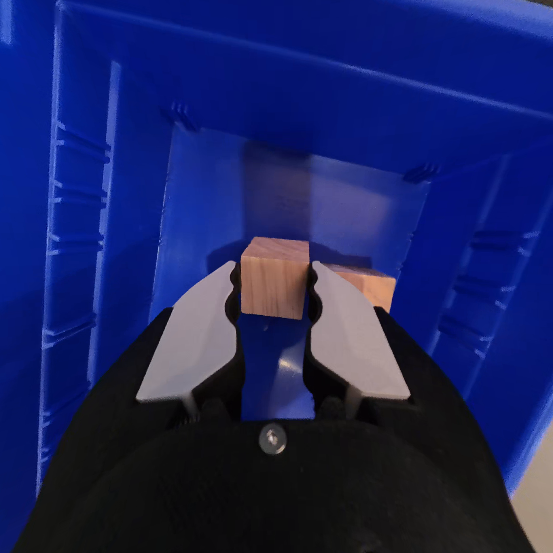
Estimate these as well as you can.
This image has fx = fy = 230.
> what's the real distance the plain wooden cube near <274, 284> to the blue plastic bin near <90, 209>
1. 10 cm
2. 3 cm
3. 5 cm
1. 10 cm
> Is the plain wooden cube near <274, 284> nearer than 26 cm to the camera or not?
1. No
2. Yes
2. Yes
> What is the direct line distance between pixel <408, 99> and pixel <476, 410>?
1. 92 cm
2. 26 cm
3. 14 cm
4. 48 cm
3. 14 cm
